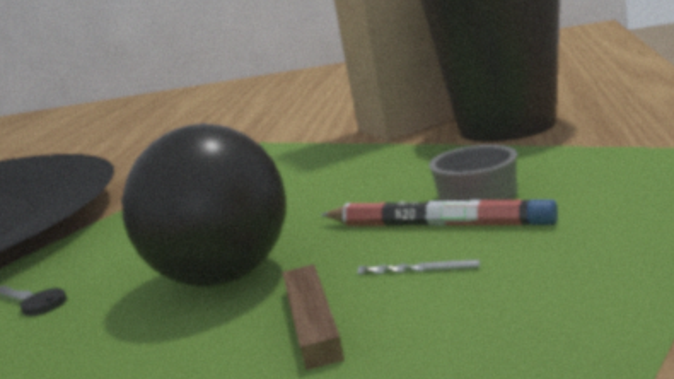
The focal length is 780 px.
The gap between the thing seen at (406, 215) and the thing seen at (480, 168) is 1.0 cm.
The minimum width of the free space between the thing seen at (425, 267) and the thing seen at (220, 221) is 3.6 cm.
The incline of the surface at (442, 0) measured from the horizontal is 82 deg.
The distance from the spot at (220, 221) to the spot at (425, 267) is 8.2 cm.
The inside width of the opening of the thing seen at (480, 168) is 3.6 cm.
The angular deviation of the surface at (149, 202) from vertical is 25 deg.
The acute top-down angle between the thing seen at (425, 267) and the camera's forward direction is 70 deg.
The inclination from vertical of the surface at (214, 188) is 26 deg.
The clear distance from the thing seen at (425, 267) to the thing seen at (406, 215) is 3.5 cm.
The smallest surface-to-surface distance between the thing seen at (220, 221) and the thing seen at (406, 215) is 3.2 cm.
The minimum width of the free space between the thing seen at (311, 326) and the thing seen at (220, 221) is 1.2 cm.
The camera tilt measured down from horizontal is 18 deg.
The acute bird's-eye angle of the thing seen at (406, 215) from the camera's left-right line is 25 deg.
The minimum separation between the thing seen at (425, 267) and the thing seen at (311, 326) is 1.6 cm.
